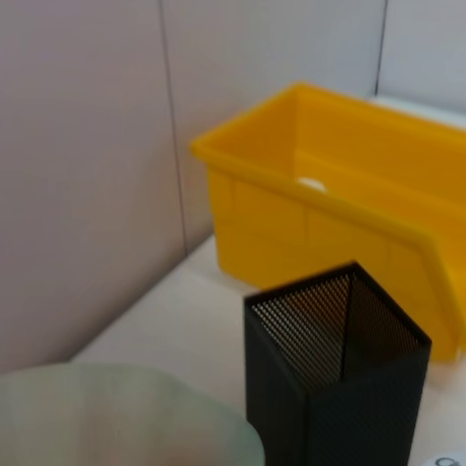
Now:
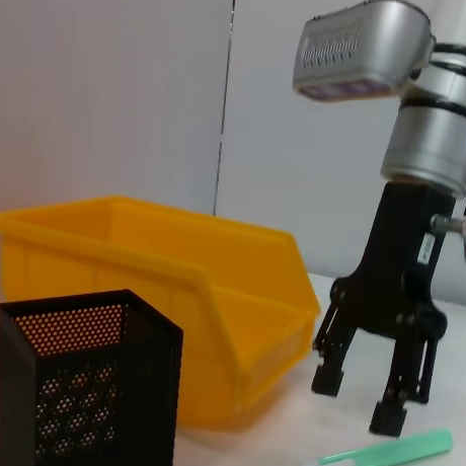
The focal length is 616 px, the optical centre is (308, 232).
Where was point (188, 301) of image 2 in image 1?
[410, 257]
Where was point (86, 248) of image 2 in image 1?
[296, 190]
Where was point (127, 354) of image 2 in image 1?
[381, 374]
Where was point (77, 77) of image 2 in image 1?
out of view
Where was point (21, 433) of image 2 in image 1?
[282, 431]
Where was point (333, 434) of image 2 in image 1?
out of view
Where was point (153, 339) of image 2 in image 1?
[405, 357]
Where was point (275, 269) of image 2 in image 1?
out of view
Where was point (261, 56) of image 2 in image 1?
out of view
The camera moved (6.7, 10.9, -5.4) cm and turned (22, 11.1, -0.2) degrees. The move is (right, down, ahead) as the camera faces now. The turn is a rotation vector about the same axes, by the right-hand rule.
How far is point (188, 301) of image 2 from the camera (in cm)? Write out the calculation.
In image 1: (410, 257)
Lens distortion: small
With the camera's turn undone = (410, 257) rotated by (-22, -11.1, 0.2) degrees = (292, 509)
Parallax in y = 509 − 301 = 208 px
Pixels from centre = 509 − 232 = 277 px
Depth = (focal length × move down − pixels from centre × move ahead) / parallax = (616 × 10.9 − 277 × (-5.4)) / 208 = (6714.4 − (-1495.8)) / 208 = 8210.2 / 208 = 39.5 cm
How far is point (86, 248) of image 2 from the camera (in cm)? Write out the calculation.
In image 1: (296, 190)
Lens distortion: small
With the camera's turn undone = (296, 190) rotated by (-22, -11.1, 0.2) degrees = (169, 436)
Parallax in y = 436 − 248 = 188 px
Pixels from centre = 436 − 232 = 204 px
Depth = (focal length × move down − pixels from centre × move ahead) / parallax = (616 × 10.9 − 204 × (-5.4)) / 188 = (6714.4 − (-1101.6)) / 188 = 7816 / 188 = 41.6 cm
